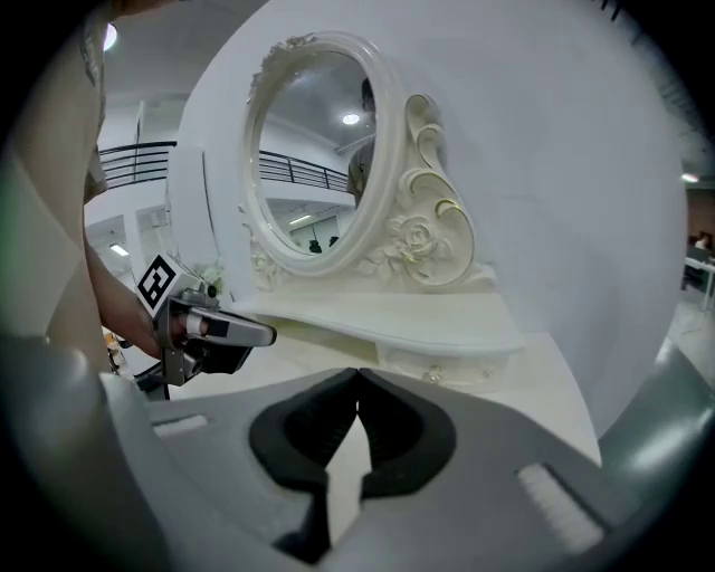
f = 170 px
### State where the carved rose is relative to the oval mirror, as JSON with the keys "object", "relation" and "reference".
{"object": "carved rose", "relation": "next to, on the right", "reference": "oval mirror"}

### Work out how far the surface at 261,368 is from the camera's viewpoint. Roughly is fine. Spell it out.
thirty-one centimetres

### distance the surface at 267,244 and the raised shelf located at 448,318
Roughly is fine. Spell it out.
fifty centimetres

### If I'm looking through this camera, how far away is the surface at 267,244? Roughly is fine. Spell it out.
forty-seven centimetres

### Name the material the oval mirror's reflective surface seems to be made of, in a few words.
Silvered glass

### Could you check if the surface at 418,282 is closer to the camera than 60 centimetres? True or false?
true

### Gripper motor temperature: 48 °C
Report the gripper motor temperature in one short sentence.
The gripper motor temperature is 48 °C.

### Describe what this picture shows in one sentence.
A wide-angle view past a gripper's closed black-tipped jaws shows a white vanity with an ornate oval mirror, while a person at the left holds another gripper device bearing a black-and-white marker.

